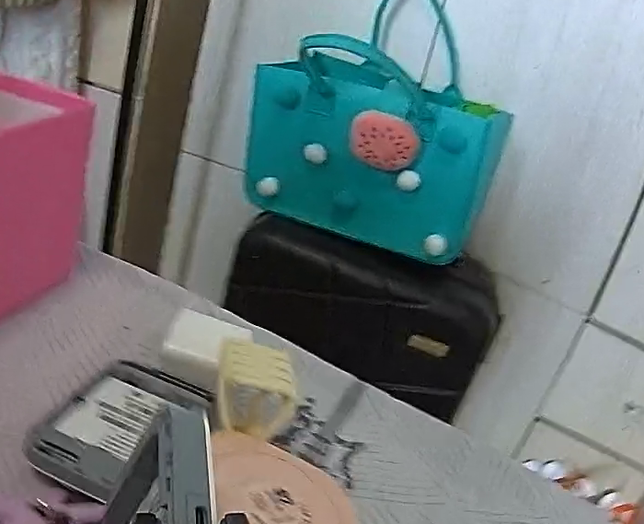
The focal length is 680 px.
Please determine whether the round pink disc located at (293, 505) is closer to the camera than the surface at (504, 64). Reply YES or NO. YES
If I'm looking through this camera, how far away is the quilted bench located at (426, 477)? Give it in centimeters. 33.1 cm
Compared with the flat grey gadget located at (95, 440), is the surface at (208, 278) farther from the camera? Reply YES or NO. YES
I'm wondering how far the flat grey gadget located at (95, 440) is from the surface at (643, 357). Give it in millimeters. 955 mm
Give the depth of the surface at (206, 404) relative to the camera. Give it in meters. 0.315 m
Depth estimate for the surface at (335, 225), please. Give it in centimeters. 90.6 cm
